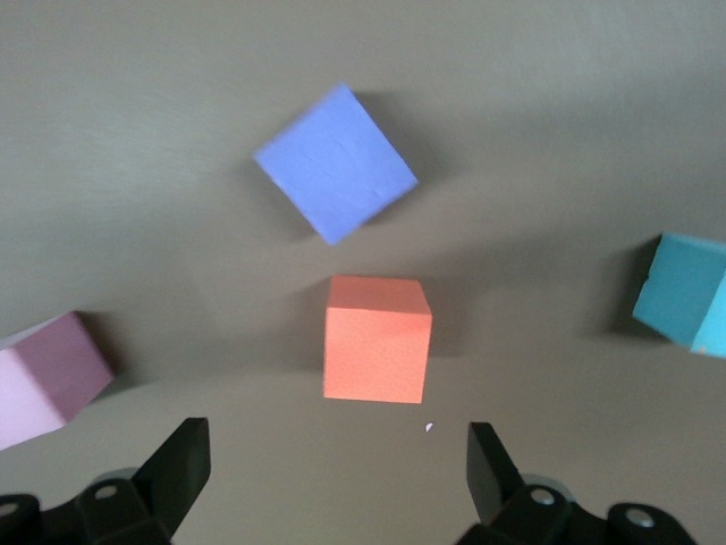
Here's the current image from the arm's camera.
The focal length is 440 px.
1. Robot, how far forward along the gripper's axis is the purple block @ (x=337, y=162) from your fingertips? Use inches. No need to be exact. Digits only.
3
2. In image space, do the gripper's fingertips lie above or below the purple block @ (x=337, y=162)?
below
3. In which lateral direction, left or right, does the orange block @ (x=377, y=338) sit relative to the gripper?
right
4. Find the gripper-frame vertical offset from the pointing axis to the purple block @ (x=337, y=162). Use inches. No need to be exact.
up by 5
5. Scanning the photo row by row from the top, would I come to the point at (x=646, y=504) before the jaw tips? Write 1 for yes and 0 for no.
0
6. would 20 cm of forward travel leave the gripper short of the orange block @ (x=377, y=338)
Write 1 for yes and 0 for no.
0
